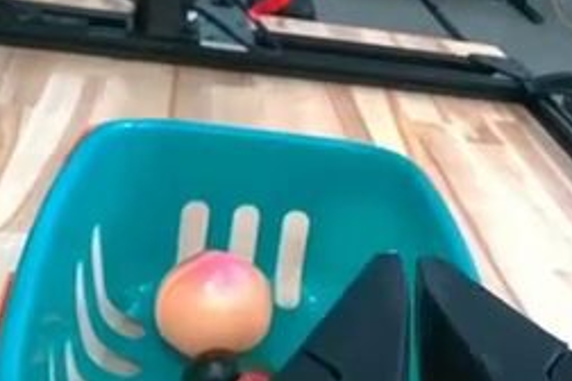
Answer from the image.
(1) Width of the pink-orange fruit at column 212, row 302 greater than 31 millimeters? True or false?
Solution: true
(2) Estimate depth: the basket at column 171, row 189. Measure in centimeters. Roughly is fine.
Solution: 45 centimeters
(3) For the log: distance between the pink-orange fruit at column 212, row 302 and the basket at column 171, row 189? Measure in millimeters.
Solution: 93 millimeters
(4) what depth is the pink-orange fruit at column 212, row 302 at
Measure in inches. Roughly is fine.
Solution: 15 inches
